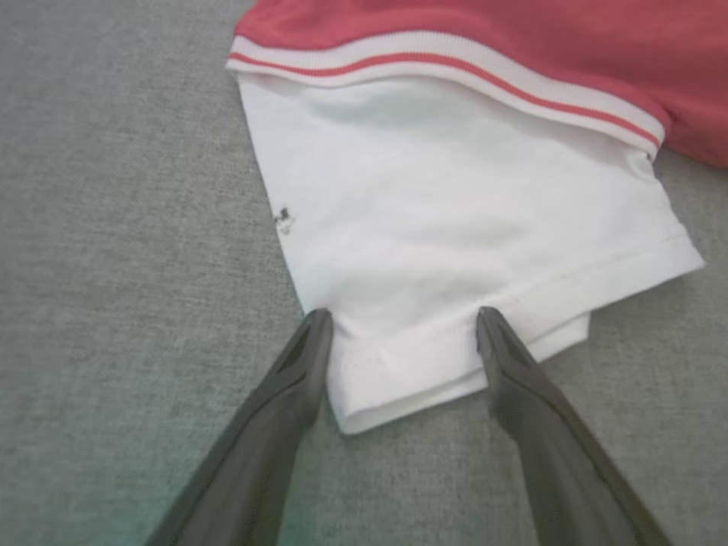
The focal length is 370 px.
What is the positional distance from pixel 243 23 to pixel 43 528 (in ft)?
0.499

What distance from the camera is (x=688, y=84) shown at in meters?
0.119

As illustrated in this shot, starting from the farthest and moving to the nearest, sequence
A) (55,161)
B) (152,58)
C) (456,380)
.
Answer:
(152,58) > (55,161) > (456,380)

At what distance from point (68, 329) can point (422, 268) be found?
8.8cm

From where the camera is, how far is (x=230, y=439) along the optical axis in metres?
0.067

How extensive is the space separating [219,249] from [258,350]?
0.030m

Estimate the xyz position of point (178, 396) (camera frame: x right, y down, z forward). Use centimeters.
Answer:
(-4.2, 2.9, 8.8)

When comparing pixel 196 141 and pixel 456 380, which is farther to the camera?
pixel 196 141

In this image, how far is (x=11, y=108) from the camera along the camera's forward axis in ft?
0.398

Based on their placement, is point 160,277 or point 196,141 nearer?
point 160,277

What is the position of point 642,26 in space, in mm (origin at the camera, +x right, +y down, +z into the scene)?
(94, -84, 116)

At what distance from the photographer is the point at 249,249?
0.346 feet

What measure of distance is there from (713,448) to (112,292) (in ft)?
0.559

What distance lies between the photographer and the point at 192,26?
0.495 feet

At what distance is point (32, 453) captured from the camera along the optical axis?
0.080 meters

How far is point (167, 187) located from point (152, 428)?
0.215ft

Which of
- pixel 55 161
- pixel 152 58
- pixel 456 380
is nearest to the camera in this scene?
pixel 456 380

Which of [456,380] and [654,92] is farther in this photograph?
[654,92]

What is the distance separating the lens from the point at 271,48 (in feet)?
0.434

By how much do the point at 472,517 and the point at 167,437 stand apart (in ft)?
0.236

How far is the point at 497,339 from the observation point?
0.087 m

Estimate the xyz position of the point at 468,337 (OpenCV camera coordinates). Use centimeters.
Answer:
(2.9, 1.8, 9.9)

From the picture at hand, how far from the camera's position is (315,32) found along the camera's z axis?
0.431ft
